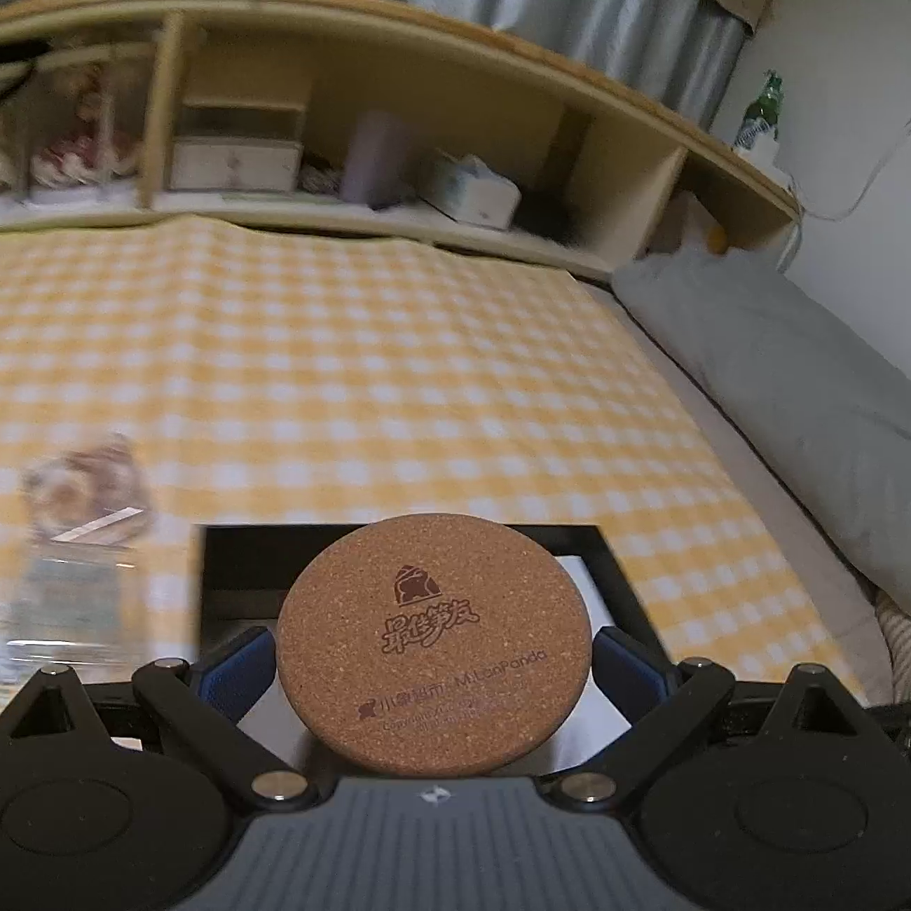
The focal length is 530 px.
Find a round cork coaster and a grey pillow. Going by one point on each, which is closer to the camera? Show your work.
Round cork coaster: at (433, 643), depth ≈ 13.0 cm
Grey pillow: at (861, 485), depth ≈ 42.4 cm
Comparison: 13.0 < 42.4
Answer: round cork coaster
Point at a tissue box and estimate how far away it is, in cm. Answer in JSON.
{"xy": [464, 188], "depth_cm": 63.9}
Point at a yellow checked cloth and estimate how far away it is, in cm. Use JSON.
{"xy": [281, 378], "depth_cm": 37.4}
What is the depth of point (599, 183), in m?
0.75
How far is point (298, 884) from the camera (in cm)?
4.3
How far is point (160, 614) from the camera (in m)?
0.23
